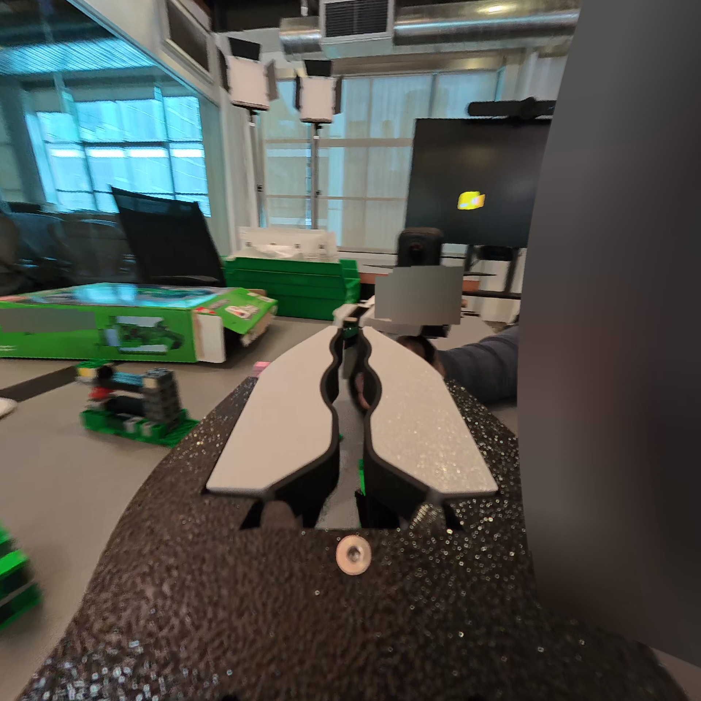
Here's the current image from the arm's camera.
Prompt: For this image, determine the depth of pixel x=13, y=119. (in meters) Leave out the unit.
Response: 4.2

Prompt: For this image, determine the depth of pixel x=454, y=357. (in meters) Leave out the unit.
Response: 0.3

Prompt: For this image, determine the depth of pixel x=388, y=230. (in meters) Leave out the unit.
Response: 4.1

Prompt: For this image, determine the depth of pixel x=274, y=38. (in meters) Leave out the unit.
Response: 3.3

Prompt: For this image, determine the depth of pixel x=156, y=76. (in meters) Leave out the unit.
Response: 3.6

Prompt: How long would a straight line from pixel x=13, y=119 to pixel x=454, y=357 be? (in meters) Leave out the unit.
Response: 7.1

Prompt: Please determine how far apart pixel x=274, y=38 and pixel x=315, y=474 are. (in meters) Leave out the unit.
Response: 4.9

